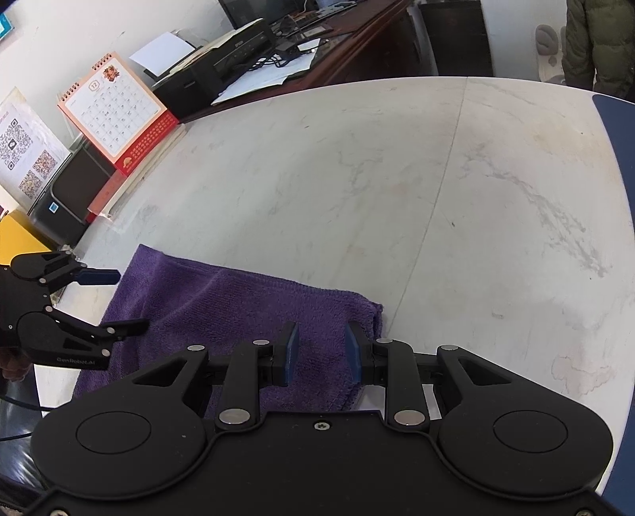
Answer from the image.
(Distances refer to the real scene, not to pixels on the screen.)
Can you estimate how far point (416, 189) is from point (266, 397)? Reply in plain English. Answer: roughly 18.2 cm
Along the viewing direction, how far away is point (416, 189)? Reply in plain English. Answer: Roughly 21.6 cm.
distance from point (201, 96) to point (116, 60)? Reply in plain English. Answer: My estimate is 30.7 cm.
